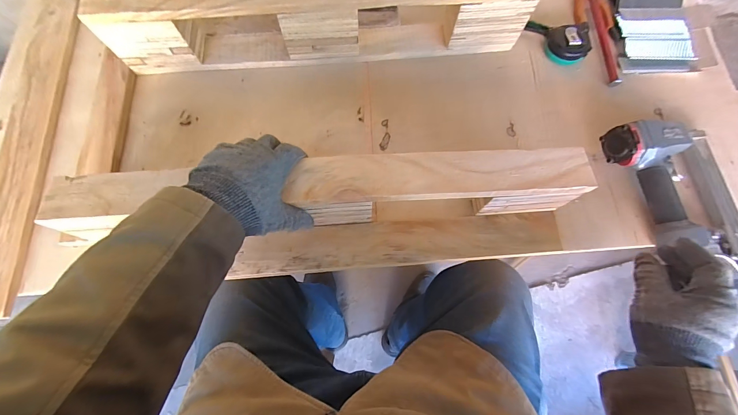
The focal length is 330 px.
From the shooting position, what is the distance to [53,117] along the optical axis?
531mm

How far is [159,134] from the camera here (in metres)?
0.526

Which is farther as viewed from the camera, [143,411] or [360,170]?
[360,170]

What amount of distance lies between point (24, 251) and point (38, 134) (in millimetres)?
191

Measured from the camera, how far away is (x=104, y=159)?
500mm

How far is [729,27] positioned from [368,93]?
1621mm

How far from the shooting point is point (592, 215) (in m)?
0.498

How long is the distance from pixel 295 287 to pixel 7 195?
0.457 m

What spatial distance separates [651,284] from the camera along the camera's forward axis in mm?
352

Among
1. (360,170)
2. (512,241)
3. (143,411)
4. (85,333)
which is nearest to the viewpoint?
(85,333)

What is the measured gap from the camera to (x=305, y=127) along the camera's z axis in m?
0.534

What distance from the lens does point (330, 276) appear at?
103.4 centimetres

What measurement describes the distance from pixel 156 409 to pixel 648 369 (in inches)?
18.27

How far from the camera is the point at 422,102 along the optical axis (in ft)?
1.814

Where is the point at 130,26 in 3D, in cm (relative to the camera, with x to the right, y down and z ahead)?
(-34.4, -26.0, 46.9)

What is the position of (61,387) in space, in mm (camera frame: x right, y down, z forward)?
(-195, 115, 207)

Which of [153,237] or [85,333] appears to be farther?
[153,237]

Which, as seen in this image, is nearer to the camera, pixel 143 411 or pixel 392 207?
pixel 143 411

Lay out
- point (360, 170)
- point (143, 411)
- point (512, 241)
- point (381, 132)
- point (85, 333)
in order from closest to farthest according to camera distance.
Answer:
point (85, 333)
point (143, 411)
point (360, 170)
point (512, 241)
point (381, 132)

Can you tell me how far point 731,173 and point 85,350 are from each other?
815mm

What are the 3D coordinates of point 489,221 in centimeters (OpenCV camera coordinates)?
(17.6, 2.0, 47.7)

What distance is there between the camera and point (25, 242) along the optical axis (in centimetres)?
46.7

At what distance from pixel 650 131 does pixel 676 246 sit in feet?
0.584
